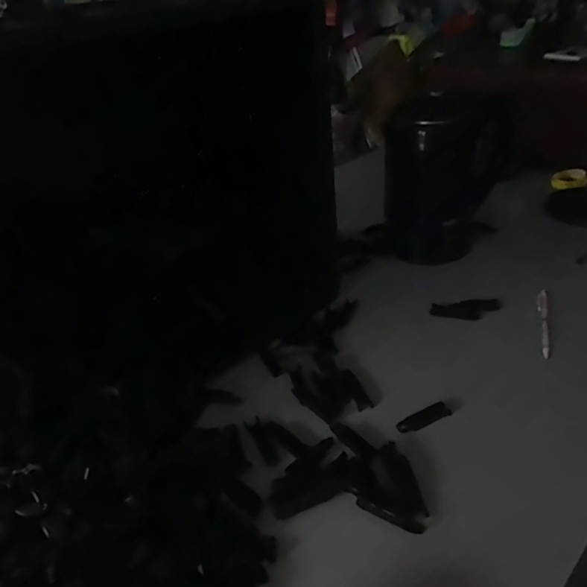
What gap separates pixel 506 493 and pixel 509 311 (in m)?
0.27

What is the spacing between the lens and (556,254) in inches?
34.04

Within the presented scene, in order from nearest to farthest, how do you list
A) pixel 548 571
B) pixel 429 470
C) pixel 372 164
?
pixel 548 571
pixel 429 470
pixel 372 164

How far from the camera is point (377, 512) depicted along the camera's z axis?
452 millimetres

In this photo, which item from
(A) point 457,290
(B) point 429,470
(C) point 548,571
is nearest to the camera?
(C) point 548,571

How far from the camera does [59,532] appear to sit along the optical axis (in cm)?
38.9

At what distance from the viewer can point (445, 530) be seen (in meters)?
0.44

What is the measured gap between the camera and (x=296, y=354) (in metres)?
0.64

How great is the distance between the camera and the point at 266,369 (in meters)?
0.63

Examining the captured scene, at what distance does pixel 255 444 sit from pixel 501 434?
0.28 metres

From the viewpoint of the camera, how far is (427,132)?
28.66 inches

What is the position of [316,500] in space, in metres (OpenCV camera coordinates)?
(0.023, 0.200, 0.471)

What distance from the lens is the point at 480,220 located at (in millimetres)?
908

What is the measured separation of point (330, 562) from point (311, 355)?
261 mm

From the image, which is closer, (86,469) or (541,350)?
(86,469)

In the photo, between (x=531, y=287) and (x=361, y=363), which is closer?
(x=361, y=363)

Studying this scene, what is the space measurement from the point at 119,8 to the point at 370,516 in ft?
7.09

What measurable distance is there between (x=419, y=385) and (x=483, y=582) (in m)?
0.23

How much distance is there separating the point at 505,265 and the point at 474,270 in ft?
0.25

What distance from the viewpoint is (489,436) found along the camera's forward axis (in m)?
0.55

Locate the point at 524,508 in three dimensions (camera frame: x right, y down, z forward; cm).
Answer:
(21.9, 20.4, 46.4)

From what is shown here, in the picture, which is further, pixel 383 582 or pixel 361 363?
pixel 361 363

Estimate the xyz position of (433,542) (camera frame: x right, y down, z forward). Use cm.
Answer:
(12.3, 21.8, 42.8)
